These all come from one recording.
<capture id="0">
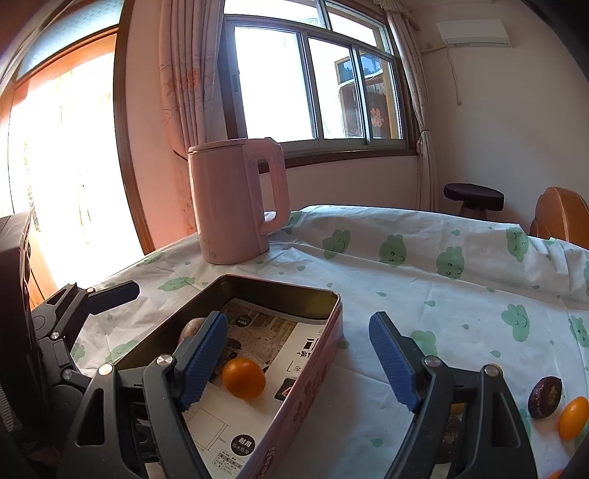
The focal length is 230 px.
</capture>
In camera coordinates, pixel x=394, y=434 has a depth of eleven centimetres.
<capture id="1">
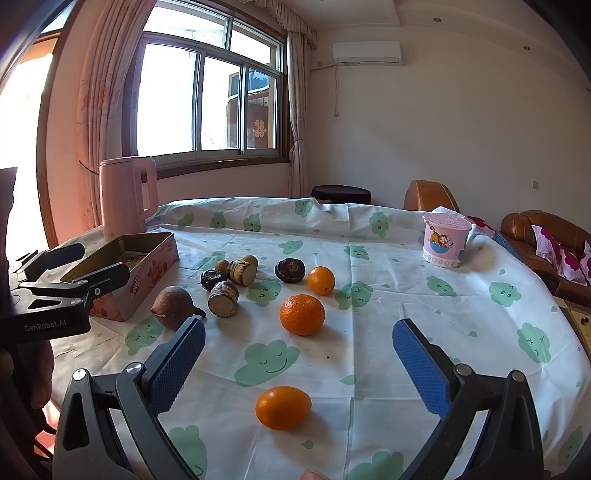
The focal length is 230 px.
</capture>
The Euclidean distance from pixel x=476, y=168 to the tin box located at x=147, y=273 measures two hundred seventy-eight centimetres.
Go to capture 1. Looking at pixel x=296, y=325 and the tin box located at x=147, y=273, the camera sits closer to pixel x=296, y=325.
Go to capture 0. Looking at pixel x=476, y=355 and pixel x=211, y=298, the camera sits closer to pixel x=476, y=355.
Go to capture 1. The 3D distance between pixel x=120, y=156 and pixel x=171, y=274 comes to one hundred ten centimetres.
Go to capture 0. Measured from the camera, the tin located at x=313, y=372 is fourteen centimetres away.
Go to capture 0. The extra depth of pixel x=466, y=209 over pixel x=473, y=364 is one hundred thirty-seven centimetres.
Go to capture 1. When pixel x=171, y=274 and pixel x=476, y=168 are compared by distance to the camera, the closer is pixel x=171, y=274.
